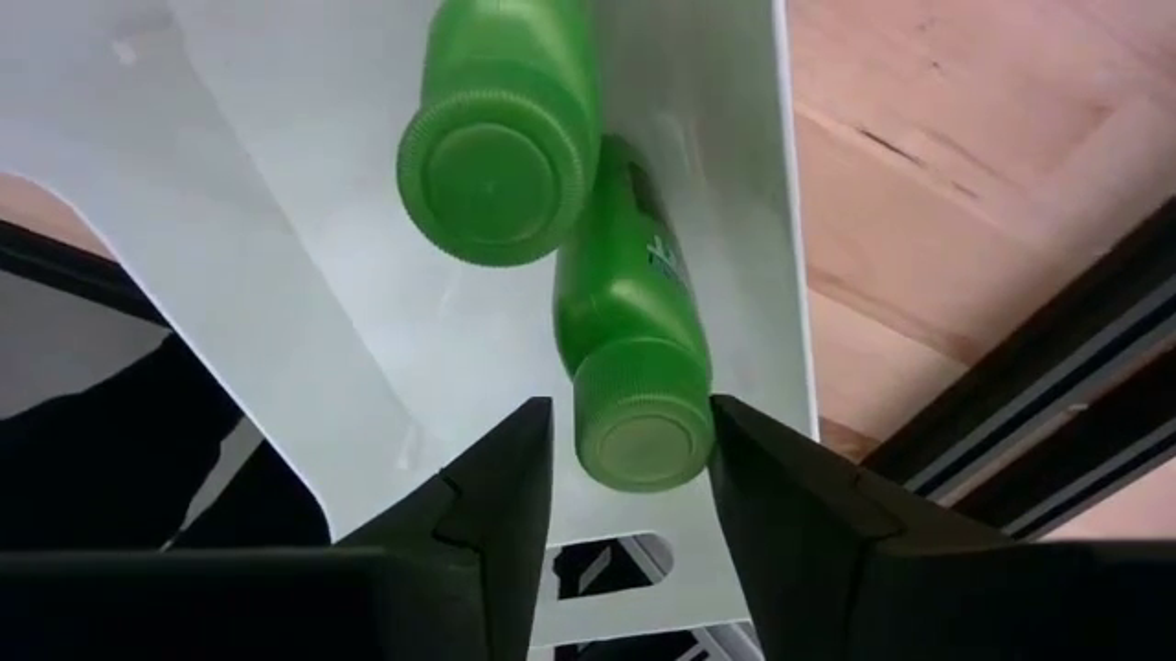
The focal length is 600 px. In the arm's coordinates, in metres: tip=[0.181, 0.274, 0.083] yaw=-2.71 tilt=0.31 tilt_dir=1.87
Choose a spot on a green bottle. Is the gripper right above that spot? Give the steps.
Green bottle: pixel (625, 331)
Going straight down, the gripper lands at: (642, 428)
Offset right in the image ≈ -0.004 m
Offset up in the image ≈ 0.022 m
Image right, in the arm's axes = (cos(yaw), sin(yaw)) = (cos(-2.71), sin(-2.71)) = (-0.908, -0.418)
Image up, in the arm's axes = (-sin(yaw), cos(yaw)) = (0.418, -0.908)
Move = offset right * image right + offset up * image up = -0.004 * (-0.908, -0.418) + 0.022 * (0.418, -0.908) = (0.013, -0.018) m
Target = tip + move = (0.181, 0.274) + (0.013, -0.018) = (0.194, 0.256) m
Distance to move = sqrt(0.013^2 + (-0.018)^2) = 0.022 m
Lined up (within 0.02 m)? 0.022 >= 0.02, so no
